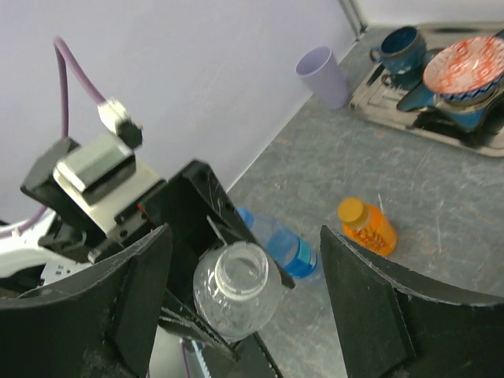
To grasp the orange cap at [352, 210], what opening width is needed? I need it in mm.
approximately 42 millimetres
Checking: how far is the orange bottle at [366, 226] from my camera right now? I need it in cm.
approximately 43.1 centimetres
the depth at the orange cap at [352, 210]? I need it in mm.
approximately 427 millimetres
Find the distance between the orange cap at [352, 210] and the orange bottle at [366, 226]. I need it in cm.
approximately 3.1 centimetres
